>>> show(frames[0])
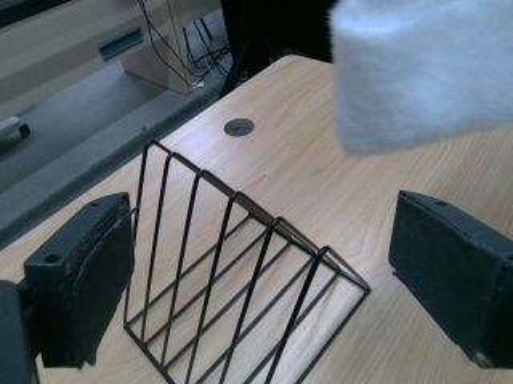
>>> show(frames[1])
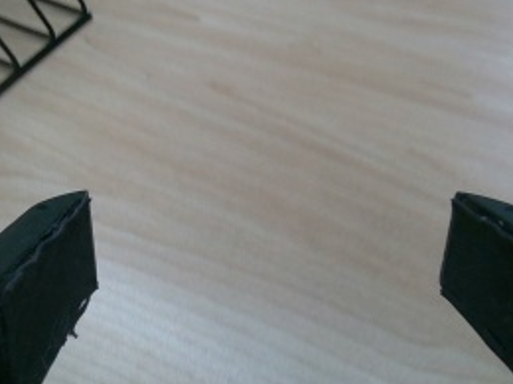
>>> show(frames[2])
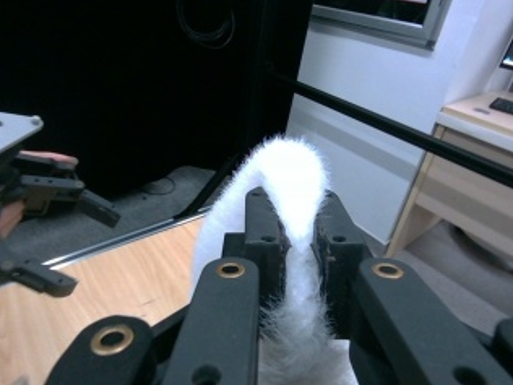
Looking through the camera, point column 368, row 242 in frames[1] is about 19.7 cm away.
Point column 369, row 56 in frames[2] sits 137.7 cm from the camera.
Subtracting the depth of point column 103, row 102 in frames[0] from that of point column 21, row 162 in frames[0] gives -29.5 cm.
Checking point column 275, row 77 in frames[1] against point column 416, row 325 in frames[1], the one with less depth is point column 416, row 325 in frames[1].
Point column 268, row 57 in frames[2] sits 136.2 cm from the camera.
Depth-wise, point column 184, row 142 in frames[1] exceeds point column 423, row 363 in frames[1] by 5.3 cm.
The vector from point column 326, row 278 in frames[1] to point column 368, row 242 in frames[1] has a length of 2.7 cm.
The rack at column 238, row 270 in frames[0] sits 37.8 cm from the camera.
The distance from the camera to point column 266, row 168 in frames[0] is 48.6 cm.
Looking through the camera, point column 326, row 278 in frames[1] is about 18.6 cm away.
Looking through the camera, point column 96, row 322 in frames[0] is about 7.3 cm away.
